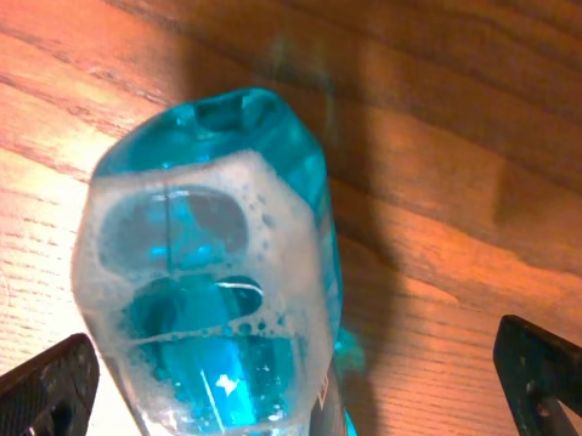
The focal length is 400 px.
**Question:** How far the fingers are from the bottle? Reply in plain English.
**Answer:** Straight-line range from the fingertips to the bottle: 3.3cm.

